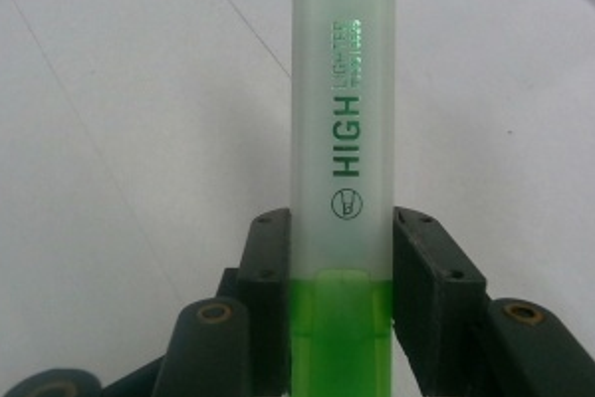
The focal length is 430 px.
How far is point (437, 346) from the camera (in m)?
0.074
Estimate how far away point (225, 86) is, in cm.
19.7
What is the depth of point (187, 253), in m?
0.171
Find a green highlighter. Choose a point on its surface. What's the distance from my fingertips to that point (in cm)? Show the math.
Where the fingertips would meet: at (336, 253), depth ~ 11.2 cm
Green highlighter: at (342, 32), depth ~ 8.3 cm
Forward = object depth - fingertip depth = 8.3 - 11.2 = -2.9 cm
Right of the fingertips ~ -0.1 cm
Down from the fingertips ~ -4.5 cm
Distance = sqrt(forward**2 + right**2 + down**2) = sqrt((-2.9)**2 + (-0.1)**2 + (-4.5)**2) = 5.4 cm
